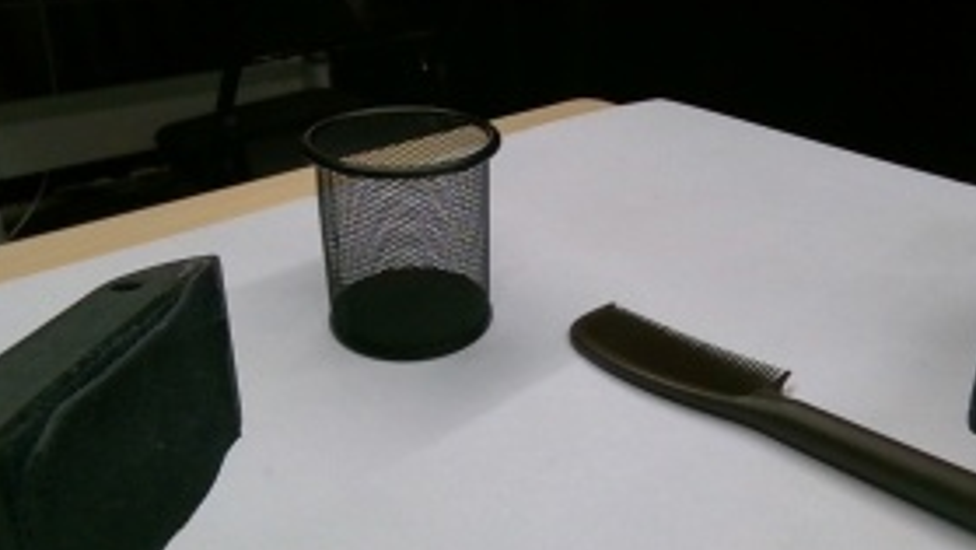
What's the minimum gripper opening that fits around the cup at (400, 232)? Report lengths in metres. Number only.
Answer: 0.074
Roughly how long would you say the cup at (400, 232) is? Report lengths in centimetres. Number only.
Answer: 12.6
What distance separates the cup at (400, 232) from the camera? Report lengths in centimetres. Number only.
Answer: 33.1
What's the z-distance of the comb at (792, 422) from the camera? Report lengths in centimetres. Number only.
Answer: 31.9
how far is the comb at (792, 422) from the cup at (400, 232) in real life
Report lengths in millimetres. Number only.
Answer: 186
